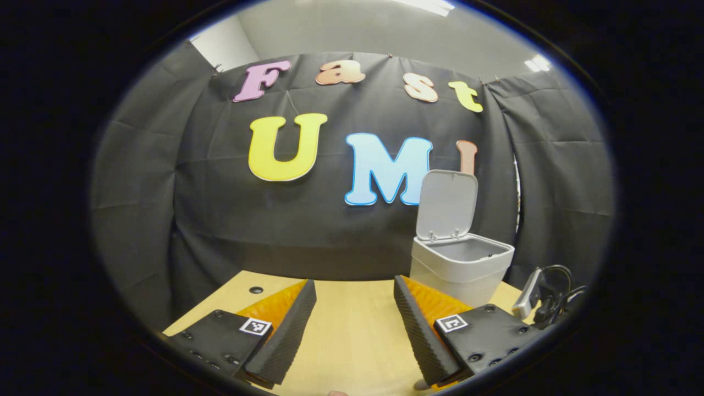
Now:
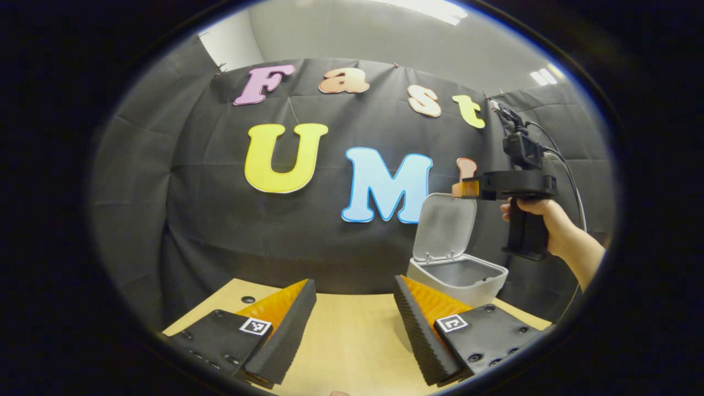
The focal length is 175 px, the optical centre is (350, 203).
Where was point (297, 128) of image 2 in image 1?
[297, 119]
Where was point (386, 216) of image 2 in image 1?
[389, 199]
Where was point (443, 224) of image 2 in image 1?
[445, 203]
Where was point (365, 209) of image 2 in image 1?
[368, 192]
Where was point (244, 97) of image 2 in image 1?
[243, 93]
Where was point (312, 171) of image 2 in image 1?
[314, 158]
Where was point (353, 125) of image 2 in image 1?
[351, 113]
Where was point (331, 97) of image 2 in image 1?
[328, 88]
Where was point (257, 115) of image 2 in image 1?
[257, 110]
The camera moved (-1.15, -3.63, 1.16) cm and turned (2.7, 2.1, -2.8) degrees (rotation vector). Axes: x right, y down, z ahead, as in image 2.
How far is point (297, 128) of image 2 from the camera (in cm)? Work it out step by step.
In image 1: (297, 119)
Lens distortion: too large to triangulate
Depth by eye ≈ 66.7 cm
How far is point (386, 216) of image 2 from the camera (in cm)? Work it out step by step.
In image 1: (389, 199)
Lens distortion: small
Corrected for the turn = (389, 199) rotated by (-2.7, -2.1, 2.8) degrees = (382, 209)
Parallax in y = 209 - 216 = -7 px, too small to triangulate
Depth by eye ≈ 70.9 cm
